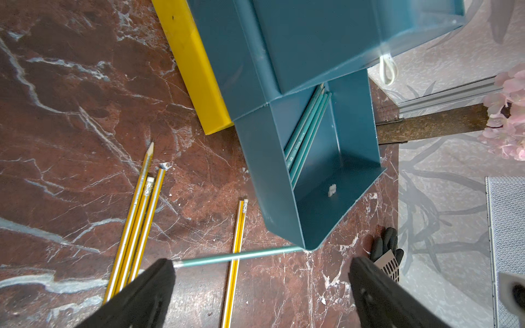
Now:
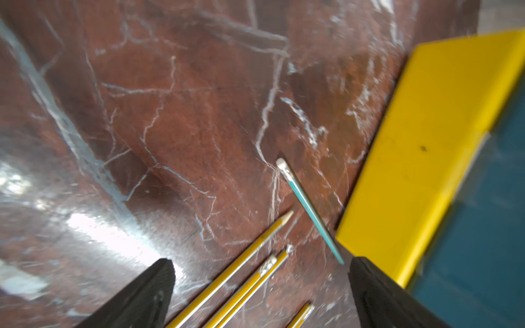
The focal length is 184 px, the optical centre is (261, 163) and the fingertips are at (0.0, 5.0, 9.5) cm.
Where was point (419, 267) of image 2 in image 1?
[222, 94]
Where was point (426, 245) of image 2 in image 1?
[214, 75]
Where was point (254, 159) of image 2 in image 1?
[47, 115]
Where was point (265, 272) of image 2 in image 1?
[149, 193]
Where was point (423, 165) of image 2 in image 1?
[179, 27]
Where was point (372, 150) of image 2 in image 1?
[173, 53]
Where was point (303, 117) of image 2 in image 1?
[69, 64]
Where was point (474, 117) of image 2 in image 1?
out of view
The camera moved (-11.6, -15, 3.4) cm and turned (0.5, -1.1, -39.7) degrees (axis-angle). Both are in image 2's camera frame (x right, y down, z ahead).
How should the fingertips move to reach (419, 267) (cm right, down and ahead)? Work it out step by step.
Same point in image 1: (222, 94)
Lens distortion: small
Without the rotation = (222, 94) rotated by (-0.5, 1.1, 39.7) degrees = (278, 88)
Disparity in y = 88 − 267 = -179 px
Pixels from centre = 88 − 163 = -75 px
Depth = (focal length × move down − pixels from centre × move ahead) ÷ disparity = (184 × (-15) − (-75) × 3.4) ÷ (-179) = (-2760 − (-255)) ÷ (-179) = -2505 ÷ (-179) = 14.0 cm
Right of the camera ≈ 12.1 cm
Down from the camera ≈ 7.4 cm
Offset = (right, down, depth) − fingertips = (12.1, 7.4, 14.0) − (0.0, 5.0, 9.5) = (12.1, 2.4, 4.5) cm
Would closing now pinch that exact spot? no
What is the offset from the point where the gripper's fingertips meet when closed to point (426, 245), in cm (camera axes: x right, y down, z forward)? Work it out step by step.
Same point in image 1: (214, 75)
Lens distortion: small
Without the rotation = (214, 75) rotated by (-0.5, 1.1, 39.7) degrees = (284, 68)
Disparity in y = 68 − 245 = -177 px
Pixels from centre = 68 − 163 = -95 px
Depth = (focal length × move down − pixels from centre × move ahead) ÷ disparity = (184 × (-15) − (-95) × 3.4) ÷ (-177) = (-2760 − (-323)) ÷ (-177) = -2437 ÷ (-177) = 13.8 cm
Right of the camera ≈ 12.4 cm
Down from the camera ≈ 5.8 cm
Offset = (right, down, depth) − fingertips = (12.4, 5.8, 13.8) − (0.0, 5.0, 9.5) = (12.4, 0.8, 4.3) cm
Would closing now pinch that exact spot? no
